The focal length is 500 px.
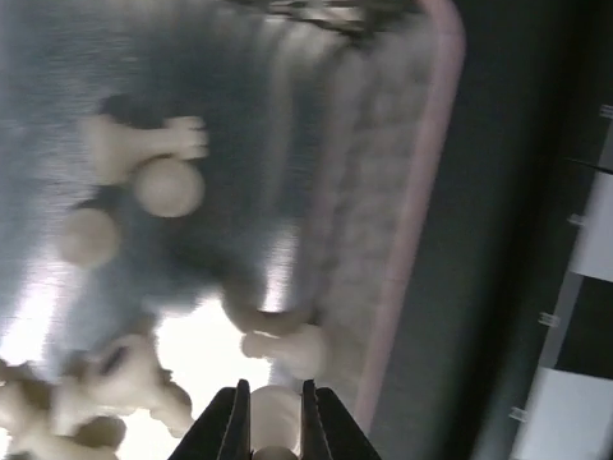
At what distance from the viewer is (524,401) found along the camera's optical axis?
0.162m

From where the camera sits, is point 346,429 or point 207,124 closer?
point 346,429

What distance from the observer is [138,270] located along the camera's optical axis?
0.140 metres

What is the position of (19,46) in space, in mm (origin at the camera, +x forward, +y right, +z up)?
(125, -74, 48)

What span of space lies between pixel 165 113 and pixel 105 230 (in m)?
0.036

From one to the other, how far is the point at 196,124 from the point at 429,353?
0.344 ft

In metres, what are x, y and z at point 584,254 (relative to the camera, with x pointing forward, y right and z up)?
(0.159, 0.086, -0.008)

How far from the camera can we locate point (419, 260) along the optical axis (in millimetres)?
163

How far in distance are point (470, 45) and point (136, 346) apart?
133 millimetres

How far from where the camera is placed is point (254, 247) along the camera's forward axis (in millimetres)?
147

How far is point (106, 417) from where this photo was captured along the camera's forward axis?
14.1 centimetres

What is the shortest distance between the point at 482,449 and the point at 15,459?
142mm

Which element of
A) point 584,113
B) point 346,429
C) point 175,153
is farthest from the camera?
point 584,113

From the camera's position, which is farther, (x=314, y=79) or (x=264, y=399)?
(x=314, y=79)

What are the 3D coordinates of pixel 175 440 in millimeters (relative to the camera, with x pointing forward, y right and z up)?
(148, -40, -64)

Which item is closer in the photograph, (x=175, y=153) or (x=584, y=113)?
(x=175, y=153)

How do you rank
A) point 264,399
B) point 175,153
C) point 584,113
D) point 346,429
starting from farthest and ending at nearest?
point 584,113, point 175,153, point 264,399, point 346,429

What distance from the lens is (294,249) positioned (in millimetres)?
150

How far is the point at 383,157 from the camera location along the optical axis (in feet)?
0.407

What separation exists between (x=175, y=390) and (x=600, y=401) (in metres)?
0.137

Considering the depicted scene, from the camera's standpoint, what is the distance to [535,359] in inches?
6.31

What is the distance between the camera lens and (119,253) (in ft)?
0.452

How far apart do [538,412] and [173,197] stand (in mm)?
133
